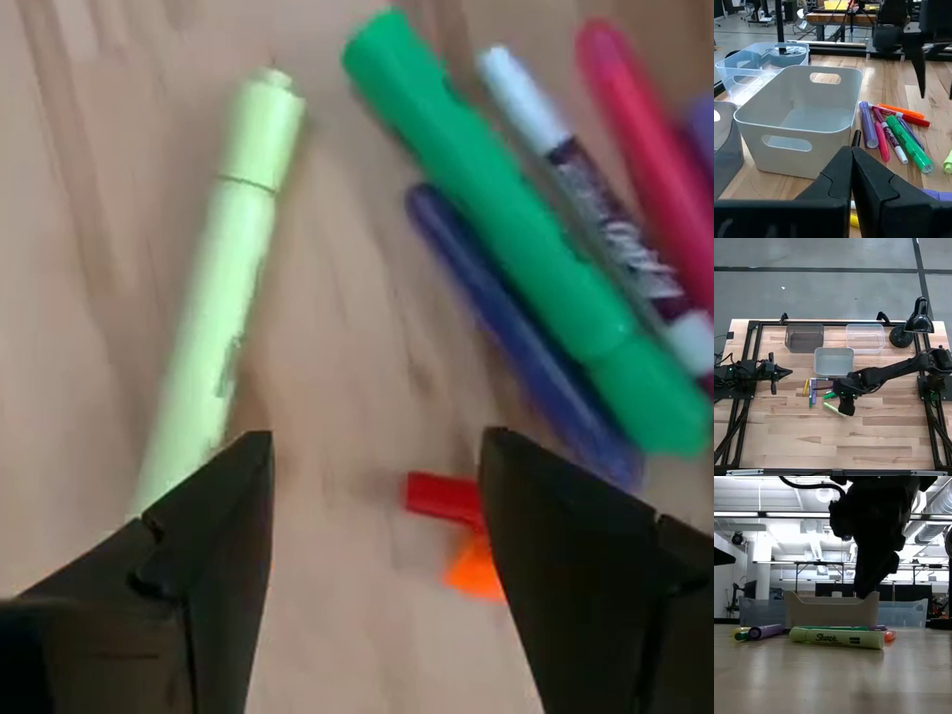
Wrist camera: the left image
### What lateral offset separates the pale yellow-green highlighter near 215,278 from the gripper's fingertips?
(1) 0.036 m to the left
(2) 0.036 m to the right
(1)

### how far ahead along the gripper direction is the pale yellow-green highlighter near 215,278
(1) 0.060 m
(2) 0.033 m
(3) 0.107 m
(1)

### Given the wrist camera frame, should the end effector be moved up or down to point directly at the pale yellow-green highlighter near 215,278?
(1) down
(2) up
(2)

